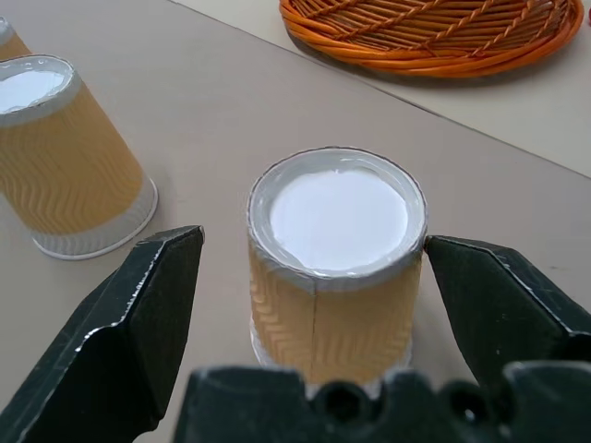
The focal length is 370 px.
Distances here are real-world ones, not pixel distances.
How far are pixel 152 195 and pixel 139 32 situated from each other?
0.280m

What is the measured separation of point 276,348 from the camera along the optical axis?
124 millimetres

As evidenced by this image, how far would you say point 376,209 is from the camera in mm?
112

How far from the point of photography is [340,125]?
27.6 cm

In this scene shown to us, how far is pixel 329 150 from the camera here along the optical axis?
0.416 ft

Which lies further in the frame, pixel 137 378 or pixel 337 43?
pixel 337 43

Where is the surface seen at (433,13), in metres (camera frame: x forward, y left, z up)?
(0.277, -0.108, 0.157)

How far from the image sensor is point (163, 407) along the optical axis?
6.9 centimetres

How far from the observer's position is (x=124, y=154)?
0.196 m

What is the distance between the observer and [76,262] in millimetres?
202

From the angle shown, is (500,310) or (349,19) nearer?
(500,310)

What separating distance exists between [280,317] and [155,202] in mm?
143

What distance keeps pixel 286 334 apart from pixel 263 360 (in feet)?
0.087

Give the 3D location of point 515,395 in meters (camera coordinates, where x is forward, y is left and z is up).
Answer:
(0.049, -0.030, -0.024)

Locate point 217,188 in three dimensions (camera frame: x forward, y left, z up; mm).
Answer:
(237, 48, 20)

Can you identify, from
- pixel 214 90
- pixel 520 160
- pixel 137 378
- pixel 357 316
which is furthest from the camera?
pixel 214 90

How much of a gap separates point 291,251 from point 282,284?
0.010 meters

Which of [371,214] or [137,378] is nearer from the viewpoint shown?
[137,378]

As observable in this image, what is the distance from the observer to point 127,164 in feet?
0.649

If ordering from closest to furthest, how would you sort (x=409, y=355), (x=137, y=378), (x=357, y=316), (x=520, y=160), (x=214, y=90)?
(x=137, y=378) → (x=357, y=316) → (x=409, y=355) → (x=520, y=160) → (x=214, y=90)

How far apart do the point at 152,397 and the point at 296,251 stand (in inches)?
2.01

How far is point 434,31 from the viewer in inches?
11.03

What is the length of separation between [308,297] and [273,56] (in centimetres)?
31.0
